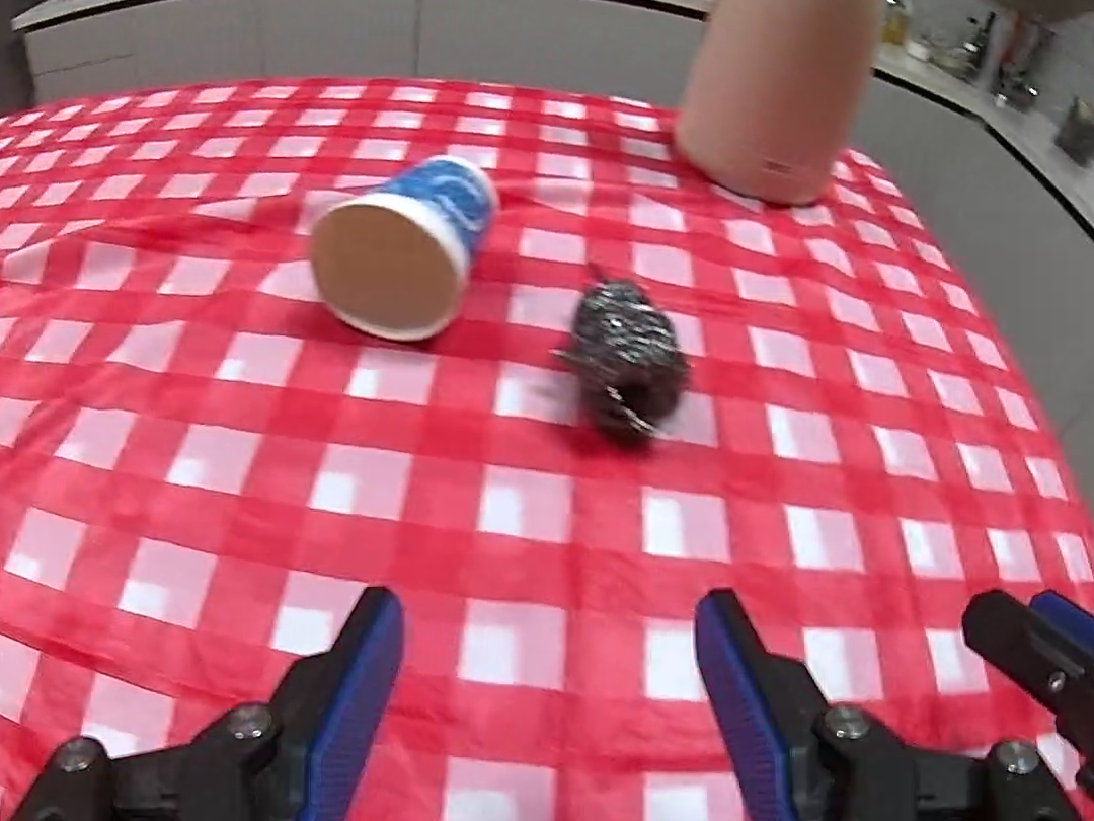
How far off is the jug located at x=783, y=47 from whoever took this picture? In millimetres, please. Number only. 326
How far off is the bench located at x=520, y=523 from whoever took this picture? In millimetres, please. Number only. 231
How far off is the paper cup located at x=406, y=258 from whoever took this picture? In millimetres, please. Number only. 249
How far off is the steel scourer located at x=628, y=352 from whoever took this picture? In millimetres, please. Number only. 238
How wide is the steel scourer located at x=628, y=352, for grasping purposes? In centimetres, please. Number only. 5.6
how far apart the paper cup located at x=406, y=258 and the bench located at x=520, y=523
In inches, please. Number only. 4.7
